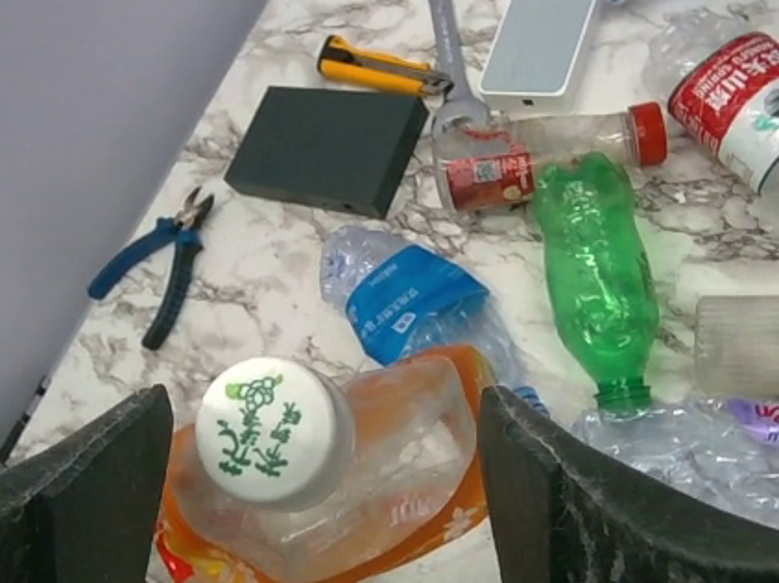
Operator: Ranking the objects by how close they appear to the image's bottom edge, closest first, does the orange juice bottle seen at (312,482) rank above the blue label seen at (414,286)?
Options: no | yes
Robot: yes
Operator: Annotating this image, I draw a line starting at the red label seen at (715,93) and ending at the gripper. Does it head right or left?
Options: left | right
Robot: left
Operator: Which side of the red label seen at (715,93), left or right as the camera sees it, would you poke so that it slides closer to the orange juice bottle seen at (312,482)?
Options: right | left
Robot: right
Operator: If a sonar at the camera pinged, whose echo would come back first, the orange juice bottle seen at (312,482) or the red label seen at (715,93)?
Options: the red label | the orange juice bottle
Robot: the orange juice bottle
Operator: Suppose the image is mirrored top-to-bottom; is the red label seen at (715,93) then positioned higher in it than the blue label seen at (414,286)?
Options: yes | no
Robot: no
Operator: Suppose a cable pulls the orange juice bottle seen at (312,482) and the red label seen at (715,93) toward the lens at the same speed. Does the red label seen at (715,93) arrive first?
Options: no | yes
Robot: no
